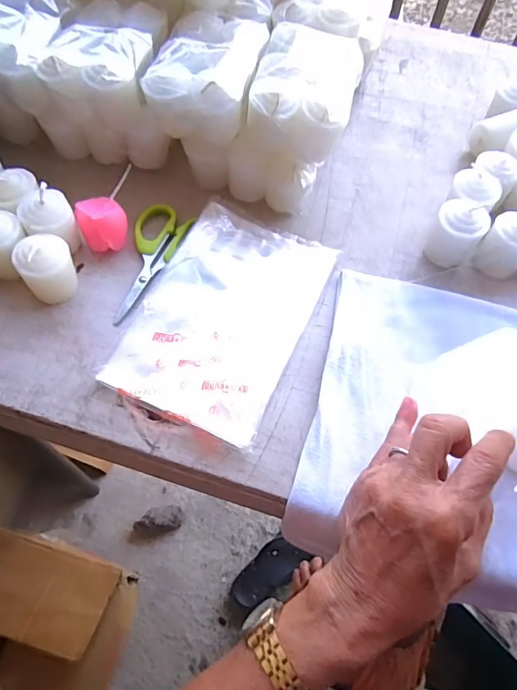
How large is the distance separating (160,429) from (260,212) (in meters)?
0.21

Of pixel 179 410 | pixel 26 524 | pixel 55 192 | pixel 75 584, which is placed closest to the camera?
pixel 179 410

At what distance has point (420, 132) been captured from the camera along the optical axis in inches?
18.99

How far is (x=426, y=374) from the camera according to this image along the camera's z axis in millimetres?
341

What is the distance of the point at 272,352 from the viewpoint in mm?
342

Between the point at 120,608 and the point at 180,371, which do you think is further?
the point at 120,608

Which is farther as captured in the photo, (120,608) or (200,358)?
(120,608)

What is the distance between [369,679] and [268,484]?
0.22 m

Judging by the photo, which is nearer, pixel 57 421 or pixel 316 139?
pixel 57 421

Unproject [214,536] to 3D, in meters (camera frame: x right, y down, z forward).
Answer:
(-0.092, 0.400, 0.991)

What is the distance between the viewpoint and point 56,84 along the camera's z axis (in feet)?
1.16

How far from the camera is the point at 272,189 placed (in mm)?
411

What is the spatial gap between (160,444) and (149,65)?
0.28 m

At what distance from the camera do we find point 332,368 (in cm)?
33.6

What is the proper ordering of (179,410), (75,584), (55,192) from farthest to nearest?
1. (75,584)
2. (55,192)
3. (179,410)

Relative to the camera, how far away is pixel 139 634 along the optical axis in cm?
89.8

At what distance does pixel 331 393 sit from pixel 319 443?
36mm

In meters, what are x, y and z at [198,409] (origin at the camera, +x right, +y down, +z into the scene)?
(-0.039, 0.042, 0.310)

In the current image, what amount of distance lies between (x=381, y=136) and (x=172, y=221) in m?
0.24

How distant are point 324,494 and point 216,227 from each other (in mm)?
222

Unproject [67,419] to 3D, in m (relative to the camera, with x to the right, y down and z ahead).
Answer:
(-0.129, 0.050, 0.320)

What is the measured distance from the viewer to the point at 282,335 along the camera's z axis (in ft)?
1.16

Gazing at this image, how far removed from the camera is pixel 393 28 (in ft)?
1.88
